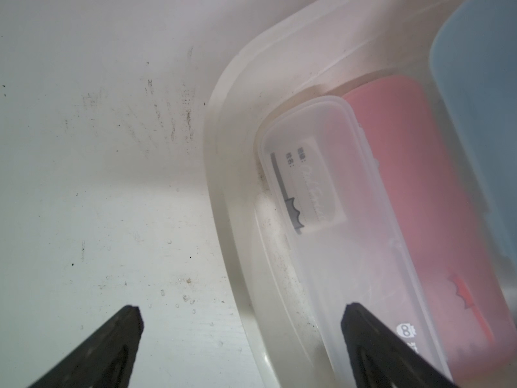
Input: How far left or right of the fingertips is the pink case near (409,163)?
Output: I'd say 12.8 cm to the right.
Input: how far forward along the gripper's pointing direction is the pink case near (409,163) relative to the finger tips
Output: The pink case near (409,163) is 9.6 cm ahead.
